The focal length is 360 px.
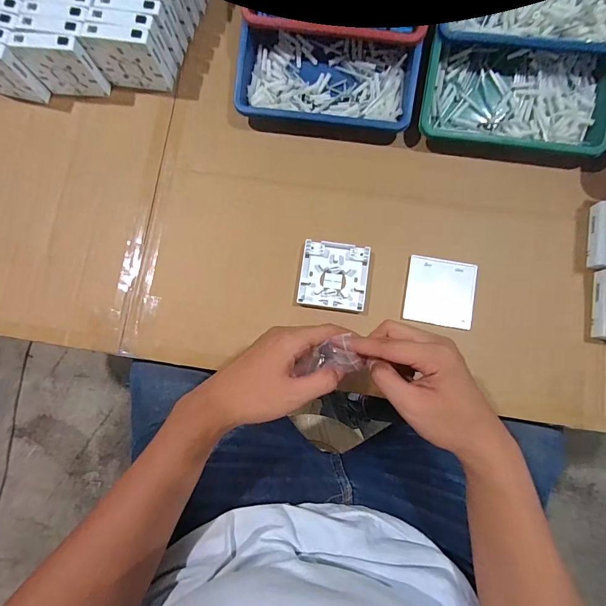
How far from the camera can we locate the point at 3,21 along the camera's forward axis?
18.41 inches

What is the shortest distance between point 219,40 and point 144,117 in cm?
16.4

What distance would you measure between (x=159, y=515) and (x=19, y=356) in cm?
121.8

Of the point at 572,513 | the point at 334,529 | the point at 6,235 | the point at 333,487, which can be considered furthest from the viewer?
the point at 572,513

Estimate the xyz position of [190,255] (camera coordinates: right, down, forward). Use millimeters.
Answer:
(-155, -65, 503)

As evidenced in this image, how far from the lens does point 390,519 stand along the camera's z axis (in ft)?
1.21

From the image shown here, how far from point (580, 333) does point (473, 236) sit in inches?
7.12

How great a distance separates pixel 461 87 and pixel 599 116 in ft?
0.57

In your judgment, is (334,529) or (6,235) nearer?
(334,529)

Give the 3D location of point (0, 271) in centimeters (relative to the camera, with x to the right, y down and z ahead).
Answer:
(-41.9, -4.3, 50.3)

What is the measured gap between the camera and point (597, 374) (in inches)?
18.09

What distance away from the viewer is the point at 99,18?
463 mm

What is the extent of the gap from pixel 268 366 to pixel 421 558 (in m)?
0.24

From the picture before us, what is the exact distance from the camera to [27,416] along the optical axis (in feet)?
3.96

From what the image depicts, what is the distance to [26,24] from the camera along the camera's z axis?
468 mm

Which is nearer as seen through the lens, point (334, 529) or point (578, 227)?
point (334, 529)

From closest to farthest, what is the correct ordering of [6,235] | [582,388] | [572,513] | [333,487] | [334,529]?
[334,529] → [333,487] → [582,388] → [6,235] → [572,513]

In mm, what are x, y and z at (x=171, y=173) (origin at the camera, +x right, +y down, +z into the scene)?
(-188, -185, 520)

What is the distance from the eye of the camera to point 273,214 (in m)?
0.52

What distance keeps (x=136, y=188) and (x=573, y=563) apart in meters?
1.59

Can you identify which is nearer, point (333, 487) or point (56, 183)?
point (333, 487)

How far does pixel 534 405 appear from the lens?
0.46 meters

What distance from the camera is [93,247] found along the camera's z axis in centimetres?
51.1
